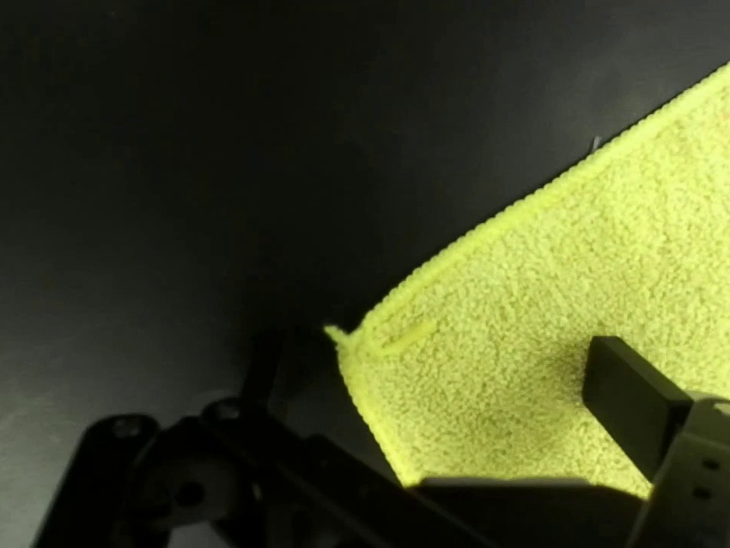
need distance the point at 319,366 to the point at 8,103
Answer in centimeters. Format: JSON
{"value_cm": 11.1}

Looking at this photo, what's the depth of the point at 338,52, in centimeters? Format: JSON
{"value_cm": 15.5}

How far away from the viewer does the point at 319,366 sit, in centimeters? Format: JSON
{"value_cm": 16.0}

Give the depth of the point at 8,103 relative to the camera. Answer in centimeters. Format: JSON
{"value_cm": 14.6}

Distance of the point at 302,103 from the lens, in centimeters? Format: JSON
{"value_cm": 15.5}

